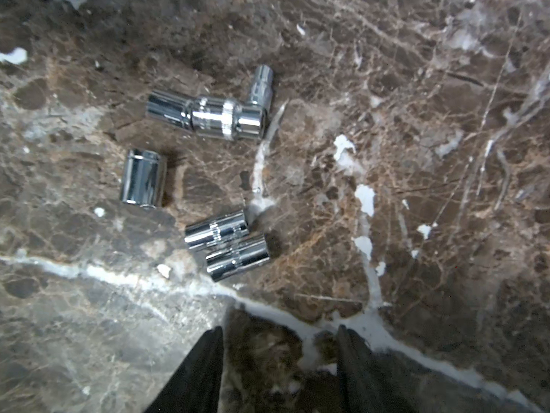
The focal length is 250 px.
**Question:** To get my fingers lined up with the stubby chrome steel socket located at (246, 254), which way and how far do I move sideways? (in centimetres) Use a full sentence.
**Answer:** The sideways correction needed to align the end effector with the stubby chrome steel socket located at (246, 254) is 1.3 centimetres left.

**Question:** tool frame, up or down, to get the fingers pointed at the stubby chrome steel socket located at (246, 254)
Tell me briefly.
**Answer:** The gripper should go up.

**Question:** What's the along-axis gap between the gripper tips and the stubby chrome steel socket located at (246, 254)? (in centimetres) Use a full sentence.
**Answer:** To be level with the stubby chrome steel socket located at (246, 254), the gripper must still advance 1.7 centimetres.

